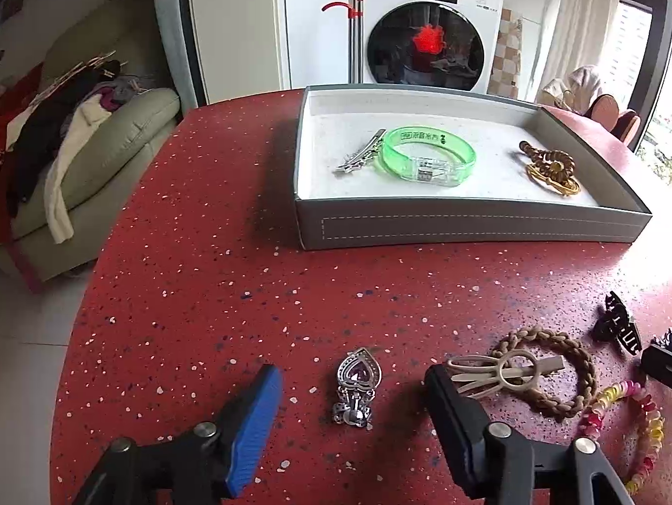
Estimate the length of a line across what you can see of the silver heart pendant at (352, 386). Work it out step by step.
True span ≈ 1.6 cm
Endpoints: (337, 384), (376, 389)
Apparent span = √((376 - 337)² + (389 - 384)²) = 39 px
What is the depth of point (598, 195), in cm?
22.0
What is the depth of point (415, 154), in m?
0.230
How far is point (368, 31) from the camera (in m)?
0.839
